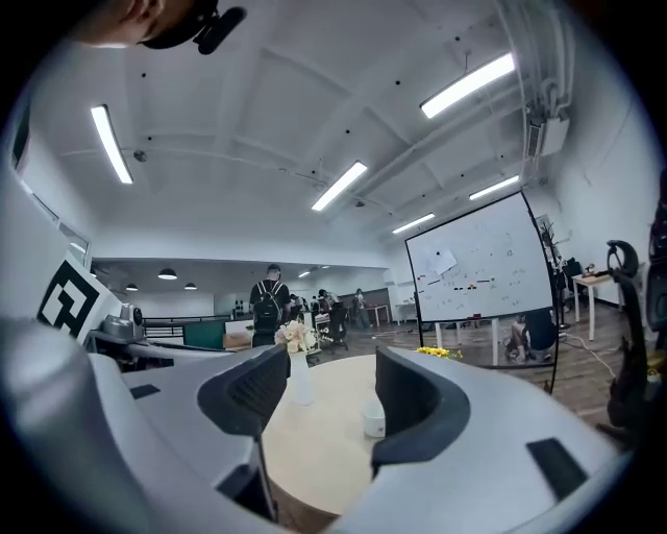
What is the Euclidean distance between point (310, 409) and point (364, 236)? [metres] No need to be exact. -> 4.84 m
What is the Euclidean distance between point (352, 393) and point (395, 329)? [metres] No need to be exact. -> 4.28 m
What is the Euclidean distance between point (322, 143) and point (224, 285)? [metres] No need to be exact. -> 6.16 m
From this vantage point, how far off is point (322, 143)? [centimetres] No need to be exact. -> 214 cm
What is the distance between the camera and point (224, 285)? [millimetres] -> 5734 mm
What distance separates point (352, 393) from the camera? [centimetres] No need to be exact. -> 57 cm
